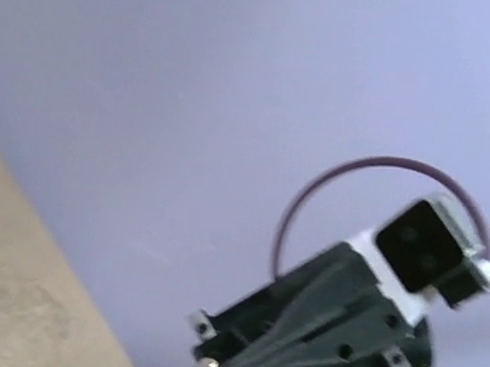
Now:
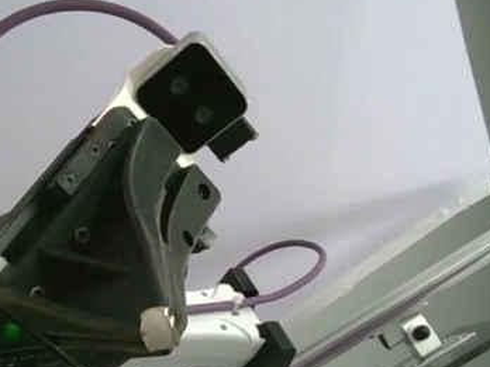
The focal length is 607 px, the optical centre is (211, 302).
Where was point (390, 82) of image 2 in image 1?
out of view
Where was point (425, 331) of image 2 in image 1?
out of view
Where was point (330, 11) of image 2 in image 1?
out of view
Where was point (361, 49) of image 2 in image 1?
out of view
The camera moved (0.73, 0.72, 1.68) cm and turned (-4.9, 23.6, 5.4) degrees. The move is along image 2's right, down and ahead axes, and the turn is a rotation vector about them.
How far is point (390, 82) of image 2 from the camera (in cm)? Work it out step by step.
Match in image 1: out of view, so can't triangulate
Depth by eye: about 83.3 cm
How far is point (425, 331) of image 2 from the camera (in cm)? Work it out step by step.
Match in image 1: out of view, so can't triangulate
Depth by eye: about 88.8 cm
